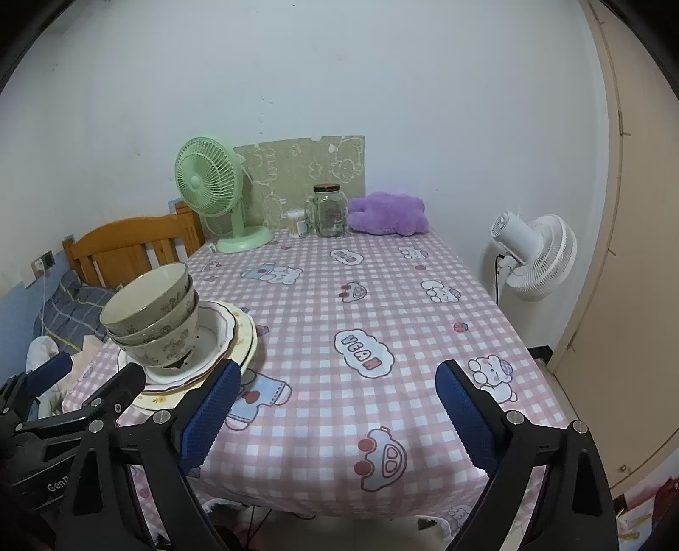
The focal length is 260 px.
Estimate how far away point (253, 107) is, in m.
0.596
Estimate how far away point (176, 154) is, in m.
0.655
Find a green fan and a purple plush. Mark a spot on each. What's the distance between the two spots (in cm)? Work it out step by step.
Green fan: pixel (208, 169), depth ≈ 49.5 cm
Purple plush: pixel (378, 213), depth ≈ 67.3 cm
Gap across the image ≈ 40.7 cm
Depth gap = 67.3 − 49.5 = 17.8 cm
Straight-line distance = √(gap across the image² + depth gap²) = √(40.7² + 17.8²) = 44.4 cm
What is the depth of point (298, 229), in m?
0.690
